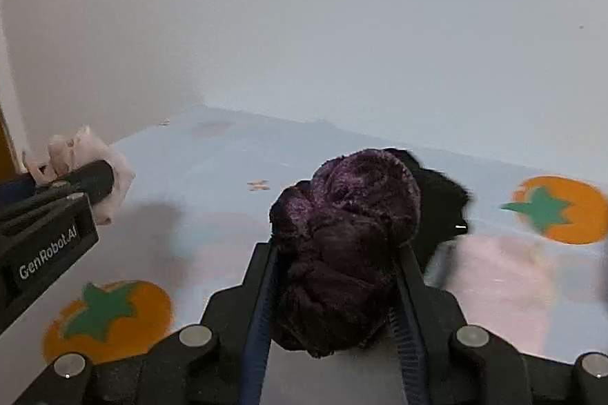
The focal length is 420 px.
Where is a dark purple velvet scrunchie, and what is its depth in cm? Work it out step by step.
Position in the image: (341, 223)
Endpoints: (343, 156), (348, 347)
Size in the image = sqrt((348 - 343)^2 + (347 - 156)^2) = 191 px
Physical size ≈ 5.1 cm
Depth = focal length * physical size / size in the image = 420 * 5.1 / 191 = 11.2 cm
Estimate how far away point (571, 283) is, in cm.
22.1
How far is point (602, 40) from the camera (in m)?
0.280
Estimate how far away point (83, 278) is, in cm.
24.5
